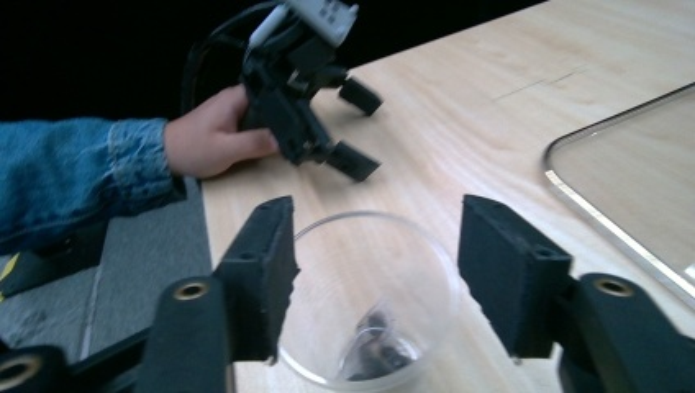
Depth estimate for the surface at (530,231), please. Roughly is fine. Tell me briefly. Around 80 mm.
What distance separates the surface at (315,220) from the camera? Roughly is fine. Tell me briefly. 278 mm, roughly.
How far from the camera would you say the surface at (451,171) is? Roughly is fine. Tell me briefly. Somewhere near 290 mm.
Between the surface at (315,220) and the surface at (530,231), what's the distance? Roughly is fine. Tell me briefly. Somewhere around 209 mm.
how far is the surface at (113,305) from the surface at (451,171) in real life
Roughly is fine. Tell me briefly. Approximately 1167 mm.
